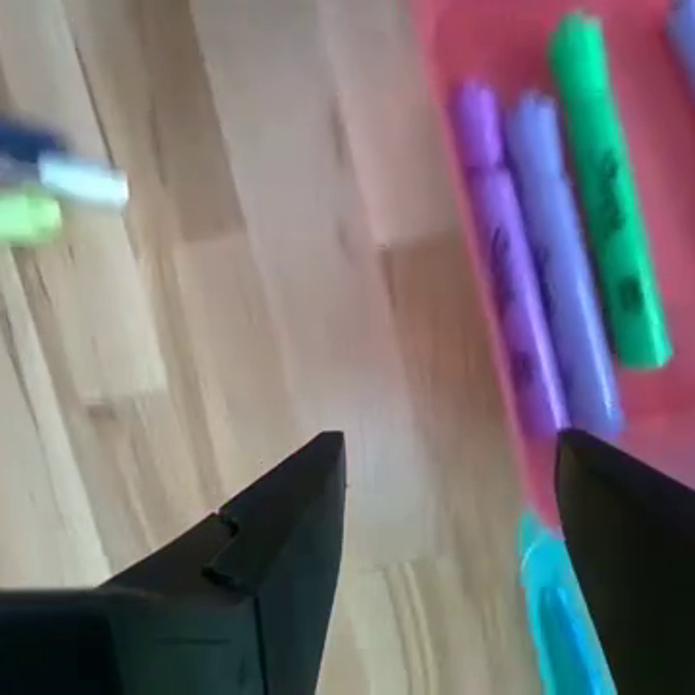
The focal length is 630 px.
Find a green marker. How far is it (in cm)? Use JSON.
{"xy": [576, 45], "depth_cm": 20.7}
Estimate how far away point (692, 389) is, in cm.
23.4
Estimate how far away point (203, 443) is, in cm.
23.9
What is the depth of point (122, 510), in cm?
24.2
